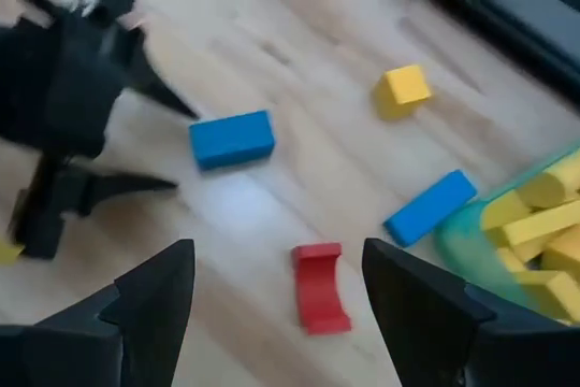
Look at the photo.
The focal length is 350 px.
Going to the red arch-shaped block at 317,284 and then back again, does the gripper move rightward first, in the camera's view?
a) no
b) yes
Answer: b
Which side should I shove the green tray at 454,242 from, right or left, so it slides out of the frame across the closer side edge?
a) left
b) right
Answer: a
